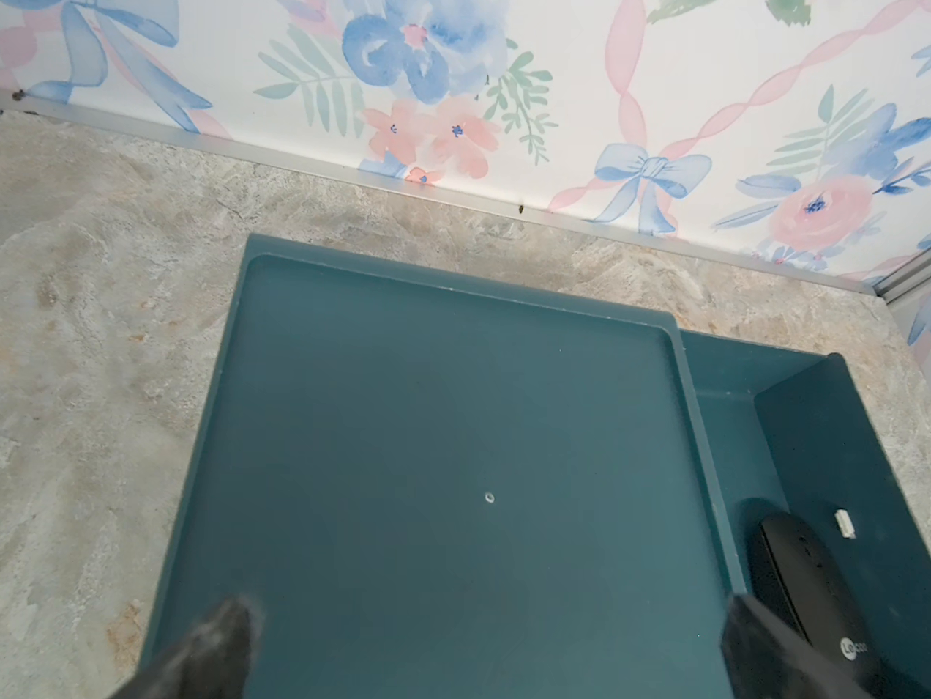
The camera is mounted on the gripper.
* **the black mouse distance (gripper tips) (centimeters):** 26.0
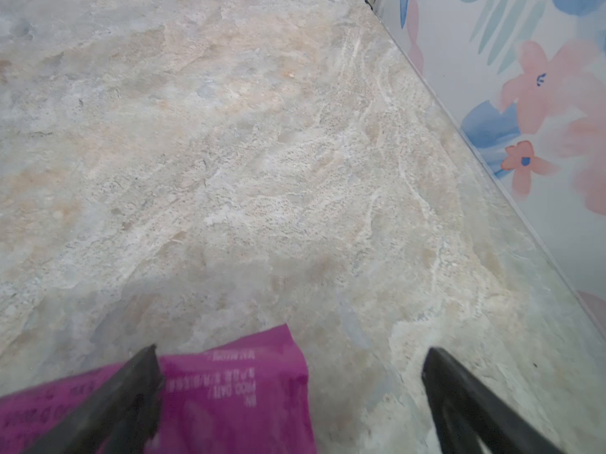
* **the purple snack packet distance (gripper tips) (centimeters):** 2.6
